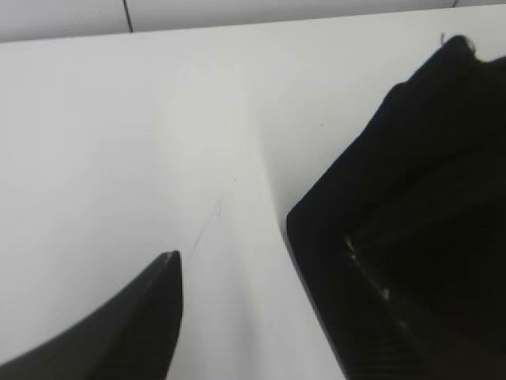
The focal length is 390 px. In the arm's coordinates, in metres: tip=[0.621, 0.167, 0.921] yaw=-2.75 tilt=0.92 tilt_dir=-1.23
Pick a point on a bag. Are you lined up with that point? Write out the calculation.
Bag: pixel (443, 119)
Going straight down, the gripper lands at: (239, 348)
Error right in the image ≈ 0.065 m
Error up in the image ≈ 0.058 m
Image right, in the arm's axes = (cos(yaw), sin(yaw)) = (cos(-2.75), sin(-2.75)) = (-0.924, -0.382)
Image up, in the arm's axes = (-sin(yaw), cos(yaw)) = (0.382, -0.924)
Move = error right * image right + error up * image up = 0.065 * (-0.924, -0.382) + 0.058 * (0.382, -0.924) = (-0.038, -0.078) m
Target = tip + move = (0.621, 0.167) + (-0.038, -0.078) = (0.583, 0.089) m
Distance to move = sqrt((-0.038)^2 + (-0.078)^2) = 0.087 m
Lined up (within 0.02 m)? 0.087 >= 0.02, so no
